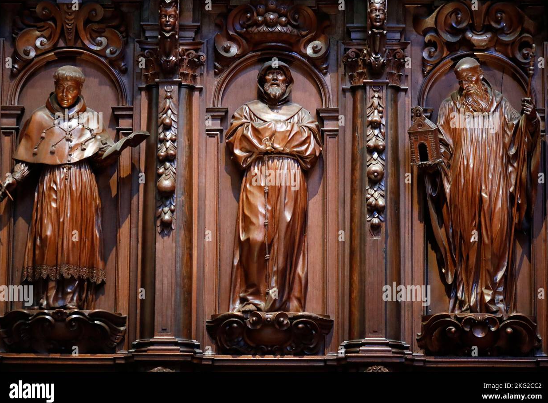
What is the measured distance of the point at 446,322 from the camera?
15180mm

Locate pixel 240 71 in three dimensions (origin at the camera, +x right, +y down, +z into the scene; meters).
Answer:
(-0.38, -1.48, 15.97)

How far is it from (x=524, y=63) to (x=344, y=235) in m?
2.86

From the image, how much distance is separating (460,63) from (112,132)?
3.99 m

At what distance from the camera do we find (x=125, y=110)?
51.8ft

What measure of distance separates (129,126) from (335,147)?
7.60 feet

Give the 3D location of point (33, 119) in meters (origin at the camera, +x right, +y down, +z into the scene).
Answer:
(-2.68, -0.92, 15.65)

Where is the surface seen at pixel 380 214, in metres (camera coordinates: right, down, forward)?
(1.17, 0.14, 15.36)

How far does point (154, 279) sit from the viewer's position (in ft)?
49.9

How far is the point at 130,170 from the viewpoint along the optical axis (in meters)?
15.7

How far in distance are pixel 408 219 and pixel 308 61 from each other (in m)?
2.12

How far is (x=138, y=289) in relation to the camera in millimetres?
15409

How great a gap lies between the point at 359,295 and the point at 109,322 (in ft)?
8.95

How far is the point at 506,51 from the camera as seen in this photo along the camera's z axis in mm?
15948

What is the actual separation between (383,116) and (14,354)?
478cm

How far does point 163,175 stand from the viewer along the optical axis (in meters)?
15.4

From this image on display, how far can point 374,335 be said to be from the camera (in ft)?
49.4

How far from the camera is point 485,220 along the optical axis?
15.3m
